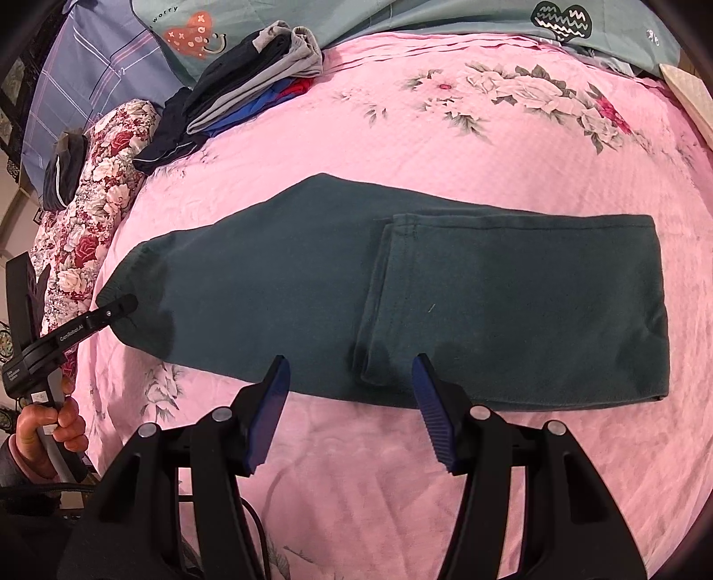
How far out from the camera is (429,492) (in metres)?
0.12

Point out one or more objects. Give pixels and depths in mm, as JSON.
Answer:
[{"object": "pants", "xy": [490, 286], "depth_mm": 151}]

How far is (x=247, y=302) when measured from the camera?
207 millimetres

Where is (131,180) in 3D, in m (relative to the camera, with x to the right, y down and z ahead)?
(-0.536, -0.267, 0.459)

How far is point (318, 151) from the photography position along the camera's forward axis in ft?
0.90

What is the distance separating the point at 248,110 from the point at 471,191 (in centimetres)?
38.1

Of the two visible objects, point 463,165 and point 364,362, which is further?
point 463,165

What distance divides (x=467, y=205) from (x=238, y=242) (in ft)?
0.66

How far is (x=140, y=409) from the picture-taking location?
0.678ft

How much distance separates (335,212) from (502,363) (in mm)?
162

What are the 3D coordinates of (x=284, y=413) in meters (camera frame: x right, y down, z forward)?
(-0.045, 0.081, 0.165)

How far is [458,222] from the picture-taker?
0.556 ft

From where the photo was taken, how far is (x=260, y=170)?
297mm

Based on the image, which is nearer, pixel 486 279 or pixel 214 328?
pixel 486 279

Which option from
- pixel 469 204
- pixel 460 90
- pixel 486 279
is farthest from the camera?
pixel 460 90

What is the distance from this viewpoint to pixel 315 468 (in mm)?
142

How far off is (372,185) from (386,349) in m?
0.13

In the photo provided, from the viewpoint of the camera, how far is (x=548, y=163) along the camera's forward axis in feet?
0.59
